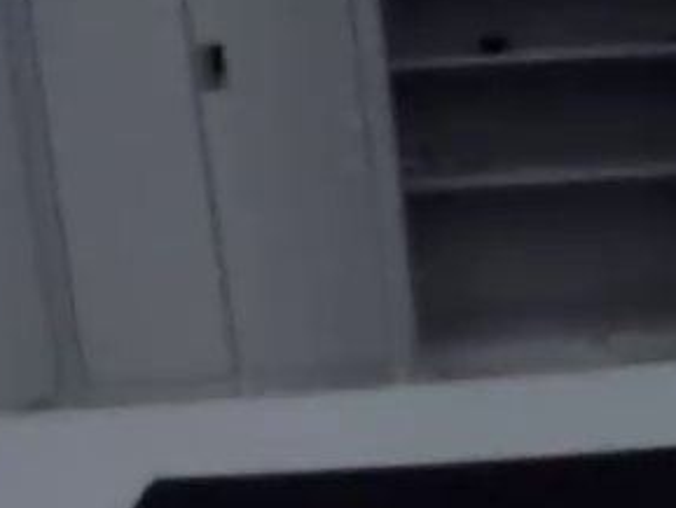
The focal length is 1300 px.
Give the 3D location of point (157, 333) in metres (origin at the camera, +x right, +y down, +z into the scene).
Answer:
(-0.534, 0.234, 3.808)

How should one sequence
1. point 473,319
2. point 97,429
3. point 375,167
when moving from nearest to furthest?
point 97,429 < point 375,167 < point 473,319

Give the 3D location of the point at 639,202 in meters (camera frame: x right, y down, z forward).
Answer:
(0.950, -0.170, 3.963)

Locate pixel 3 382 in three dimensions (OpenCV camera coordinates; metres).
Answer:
(-0.966, 0.365, 3.624)

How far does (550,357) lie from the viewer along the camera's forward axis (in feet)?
12.363

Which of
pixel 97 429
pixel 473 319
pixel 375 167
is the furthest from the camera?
pixel 473 319

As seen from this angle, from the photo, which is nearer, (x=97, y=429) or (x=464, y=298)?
(x=97, y=429)

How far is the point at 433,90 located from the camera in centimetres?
394.7

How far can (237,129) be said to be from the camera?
3.621 m

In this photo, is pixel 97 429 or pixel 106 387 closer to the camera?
pixel 97 429

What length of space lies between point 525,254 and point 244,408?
9.789 ft

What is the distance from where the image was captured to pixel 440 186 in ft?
12.567

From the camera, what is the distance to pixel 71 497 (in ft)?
3.099

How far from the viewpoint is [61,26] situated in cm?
362.2

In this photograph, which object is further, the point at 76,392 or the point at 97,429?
the point at 76,392

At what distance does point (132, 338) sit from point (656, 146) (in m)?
1.715

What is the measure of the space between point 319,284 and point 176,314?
440mm

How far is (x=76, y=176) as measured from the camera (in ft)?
12.233

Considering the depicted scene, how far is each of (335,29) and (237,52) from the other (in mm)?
285

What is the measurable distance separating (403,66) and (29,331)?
1.336 metres

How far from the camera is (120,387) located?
3.865m

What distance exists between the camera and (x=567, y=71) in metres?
3.885

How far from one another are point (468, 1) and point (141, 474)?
10.054 feet
